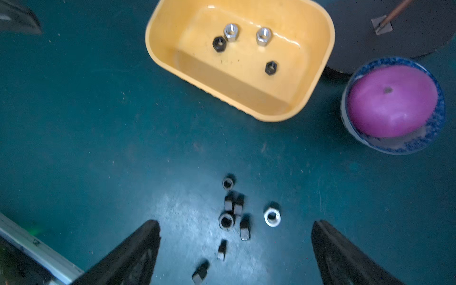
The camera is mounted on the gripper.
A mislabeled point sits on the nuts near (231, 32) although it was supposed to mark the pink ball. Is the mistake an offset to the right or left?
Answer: Left.
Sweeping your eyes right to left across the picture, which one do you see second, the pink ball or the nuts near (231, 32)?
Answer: The nuts.
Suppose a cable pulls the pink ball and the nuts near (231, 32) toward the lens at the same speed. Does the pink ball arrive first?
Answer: Yes.
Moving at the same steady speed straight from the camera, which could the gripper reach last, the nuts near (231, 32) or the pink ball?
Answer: The nuts.
